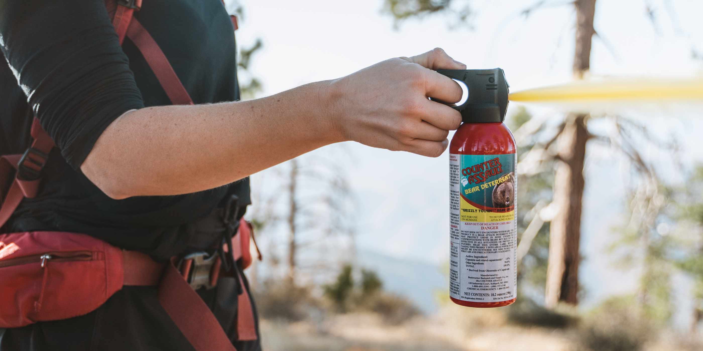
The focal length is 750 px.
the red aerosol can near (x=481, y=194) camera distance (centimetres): 72.3
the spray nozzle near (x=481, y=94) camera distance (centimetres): 72.8
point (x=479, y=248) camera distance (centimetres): 73.4
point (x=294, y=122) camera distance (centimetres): 63.2
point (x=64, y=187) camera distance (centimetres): 75.6
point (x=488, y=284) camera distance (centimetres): 73.9
